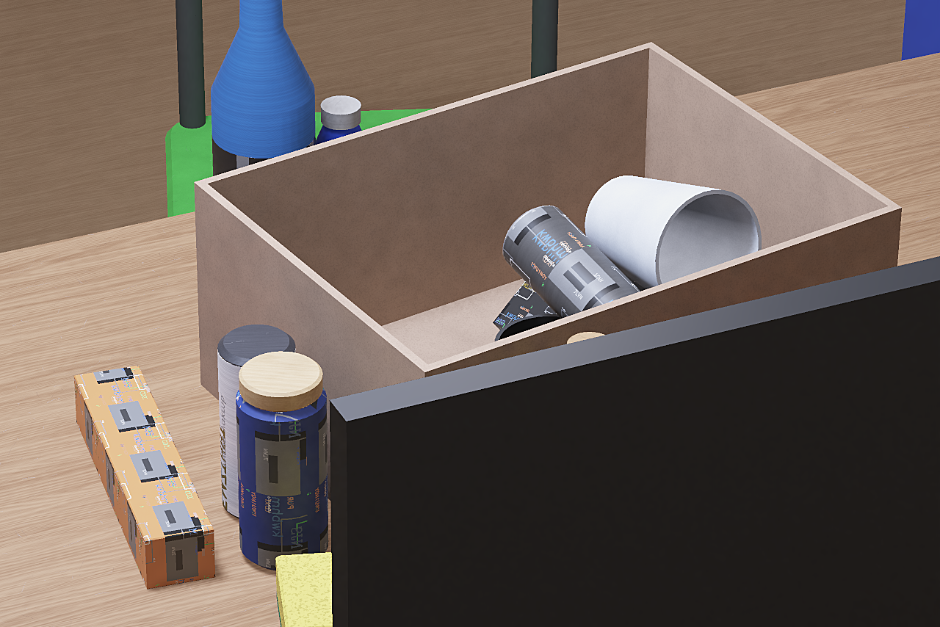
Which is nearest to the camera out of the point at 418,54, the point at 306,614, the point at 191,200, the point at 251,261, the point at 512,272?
the point at 306,614

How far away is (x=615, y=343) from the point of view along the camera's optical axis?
182.5 cm

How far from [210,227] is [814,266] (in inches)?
16.83

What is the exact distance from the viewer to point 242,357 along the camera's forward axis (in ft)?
8.486

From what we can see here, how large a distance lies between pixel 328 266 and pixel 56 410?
22.5 centimetres

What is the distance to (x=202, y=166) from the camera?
4.057m

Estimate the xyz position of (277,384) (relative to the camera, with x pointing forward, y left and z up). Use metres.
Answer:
(2.538, 0.128, -0.047)

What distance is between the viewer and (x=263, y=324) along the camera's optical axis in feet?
8.605

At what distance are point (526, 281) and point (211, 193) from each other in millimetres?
230

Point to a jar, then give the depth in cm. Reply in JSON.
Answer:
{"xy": [282, 457], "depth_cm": 255.1}

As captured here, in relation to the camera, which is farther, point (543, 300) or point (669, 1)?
point (669, 1)

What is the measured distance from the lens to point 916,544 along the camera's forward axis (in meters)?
1.960

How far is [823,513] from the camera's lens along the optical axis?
6.304 ft

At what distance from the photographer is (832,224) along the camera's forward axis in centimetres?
276.2

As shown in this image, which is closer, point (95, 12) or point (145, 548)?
point (145, 548)

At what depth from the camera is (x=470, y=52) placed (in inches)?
207.79

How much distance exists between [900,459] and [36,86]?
132.89 inches

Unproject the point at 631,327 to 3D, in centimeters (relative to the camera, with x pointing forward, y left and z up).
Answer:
(259.6, -11.0, -0.9)
